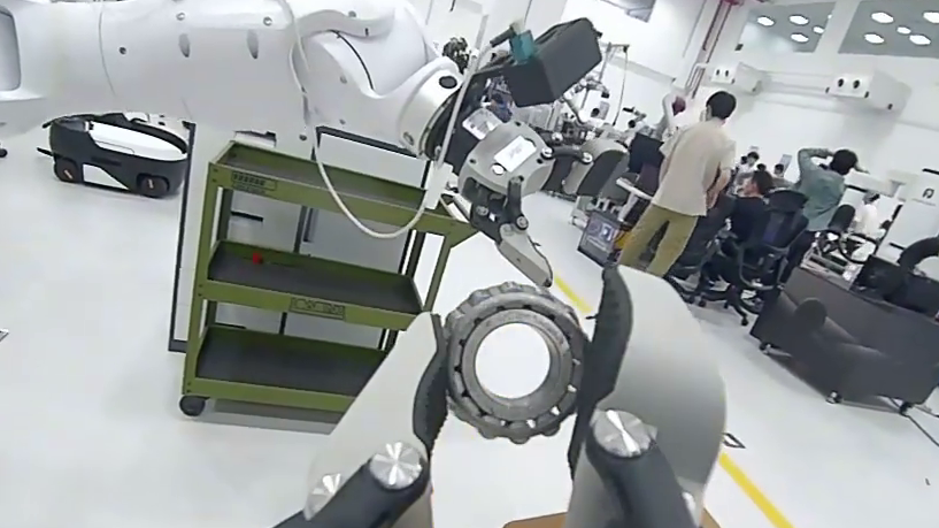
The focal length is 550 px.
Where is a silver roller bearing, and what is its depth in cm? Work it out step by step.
Position in the image: (540, 412)
Edges: (512, 283), (520, 441)
Size in pixels = sqrt((520 - 512)^2 + (441 - 283)^2) = 158 px
True size: about 3.5 cm
Depth = focal length * true size / size in pixels = 550 * 3.5 / 158 = 12.2 cm
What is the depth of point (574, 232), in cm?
456.8
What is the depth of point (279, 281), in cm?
148.6
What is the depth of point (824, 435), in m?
2.585
